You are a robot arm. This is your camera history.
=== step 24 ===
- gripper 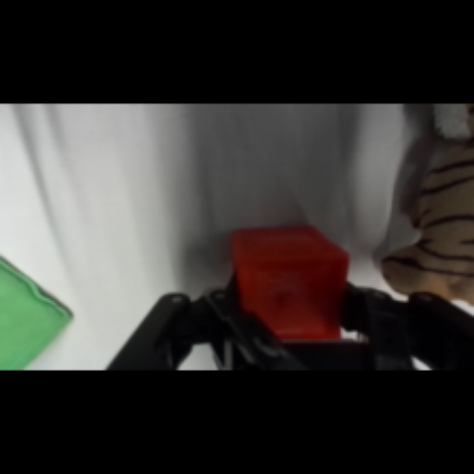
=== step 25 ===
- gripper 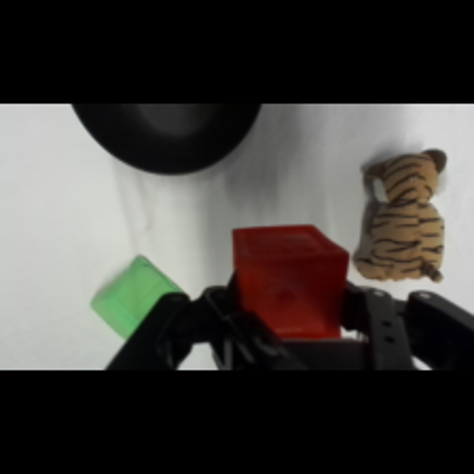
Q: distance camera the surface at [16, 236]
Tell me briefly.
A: 320 millimeters or so.
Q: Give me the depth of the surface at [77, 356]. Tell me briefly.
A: About 370 millimeters from the camera.
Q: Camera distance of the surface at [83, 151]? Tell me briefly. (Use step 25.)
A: Its depth is about 293 millimeters.
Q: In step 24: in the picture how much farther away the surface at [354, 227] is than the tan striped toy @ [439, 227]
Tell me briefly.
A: The surface at [354, 227] sits 38 millimeters further back.
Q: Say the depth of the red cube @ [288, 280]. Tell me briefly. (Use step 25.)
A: The camera is 122 millimeters from the red cube @ [288, 280].
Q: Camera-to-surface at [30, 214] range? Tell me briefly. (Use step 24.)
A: About 164 millimeters from the camera.
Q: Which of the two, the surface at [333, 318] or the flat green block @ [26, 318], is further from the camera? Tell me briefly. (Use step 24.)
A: Looks like the flat green block @ [26, 318].
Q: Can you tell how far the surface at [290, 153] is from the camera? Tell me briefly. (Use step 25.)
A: 294 millimeters or so.
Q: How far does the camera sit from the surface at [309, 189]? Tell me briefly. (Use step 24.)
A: Its depth is about 163 millimeters.
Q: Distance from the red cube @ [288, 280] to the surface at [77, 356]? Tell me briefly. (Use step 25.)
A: About 387 millimeters.
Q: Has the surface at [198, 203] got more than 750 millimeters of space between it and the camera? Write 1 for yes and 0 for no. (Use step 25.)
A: 0
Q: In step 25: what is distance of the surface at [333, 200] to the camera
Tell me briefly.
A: The depth is 308 millimeters.
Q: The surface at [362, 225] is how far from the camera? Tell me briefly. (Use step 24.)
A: Maybe 171 millimeters.
